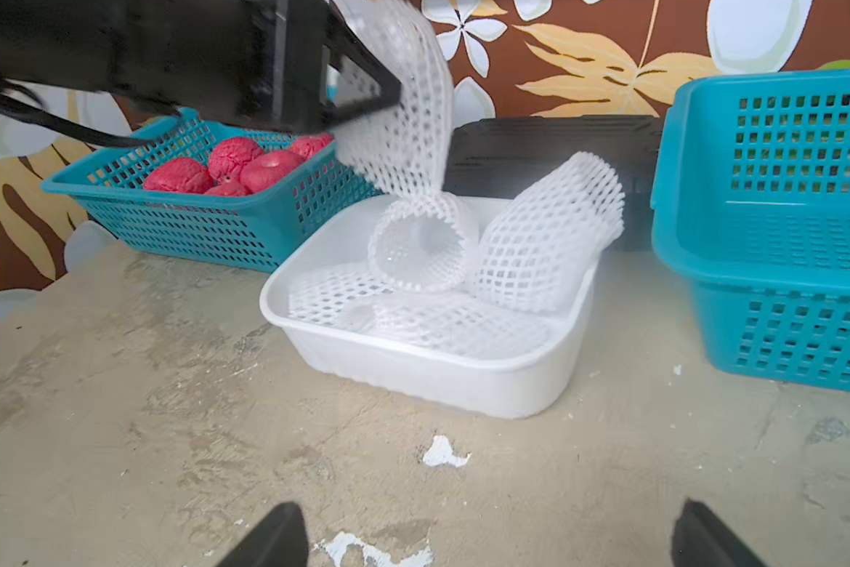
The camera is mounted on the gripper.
Operator: how far ahead along the gripper direction is the white plastic tray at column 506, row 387
(Unit: cm)
Robot: 16.4
Operator: Left/right offset of the white plastic tray with respect to the end effector? (Unit: cm) Count right as positive.
Robot: 1.0
